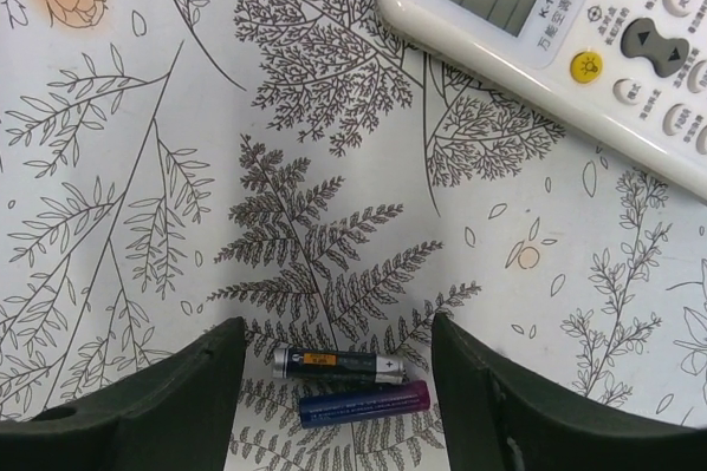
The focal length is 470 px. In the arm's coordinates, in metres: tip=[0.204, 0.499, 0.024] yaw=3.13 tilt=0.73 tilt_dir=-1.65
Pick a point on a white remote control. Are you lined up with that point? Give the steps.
White remote control: pixel (579, 64)
Going straight down, the gripper lands at: (337, 323)
Gap right in the picture ~ 0.063 m
Gap up in the picture ~ 0.077 m
Picture right, in the arm's axes = (cos(yaw), sin(yaw)) = (cos(3.13), sin(3.13)) = (-1.000, 0.012)
Picture up, in the arm's axes = (-sin(yaw), cos(yaw)) = (-0.012, -1.000)
Move = gap right * picture right + gap up * picture up = 0.063 * (-1.000, 0.012) + 0.077 * (-0.012, -1.000) = (-0.064, -0.076) m
New position = tip + move = (0.204, 0.499) + (-0.064, -0.076) = (0.140, 0.423) m
Length of the move = sqrt((-0.064)**2 + (-0.076)**2) = 0.099 m
Lined up (within 0.02 m)? 0.099 >= 0.02, so no
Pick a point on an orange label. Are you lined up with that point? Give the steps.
Orange label: pixel (317, 359)
Going straight down, the gripper lands at: (337, 323)
Gap right in the picture ~ -0.007 m
Gap up in the picture ~ -0.009 m
Picture right, in the arm's axes = (cos(yaw), sin(yaw)) = (cos(3.13), sin(3.13)) = (-1.000, 0.012)
Picture up, in the arm's axes = (-sin(yaw), cos(yaw)) = (-0.012, -1.000)
Move = gap right * picture right + gap up * picture up = -0.007 * (-1.000, 0.012) + (-0.009) * (-0.012, -1.000) = (0.007, 0.009) m
New position = tip + move = (0.204, 0.499) + (0.007, 0.009) = (0.211, 0.508) m
Length of the move = sqrt(0.007**2 + 0.009**2) = 0.011 m
Lined up (within 0.02 m)? 0.011 < 0.02, so yes
